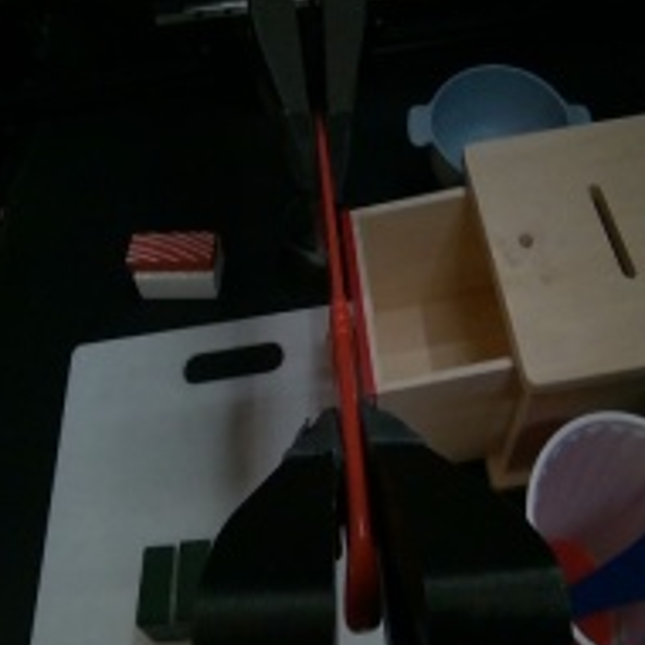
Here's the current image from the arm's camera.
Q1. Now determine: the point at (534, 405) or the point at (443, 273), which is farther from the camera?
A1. the point at (443, 273)

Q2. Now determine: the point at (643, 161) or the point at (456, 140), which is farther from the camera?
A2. the point at (456, 140)

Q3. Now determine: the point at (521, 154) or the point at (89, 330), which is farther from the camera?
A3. the point at (89, 330)

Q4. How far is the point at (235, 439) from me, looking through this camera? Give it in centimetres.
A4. 39.0 cm

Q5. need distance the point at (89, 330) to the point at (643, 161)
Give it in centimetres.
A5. 42.7 cm

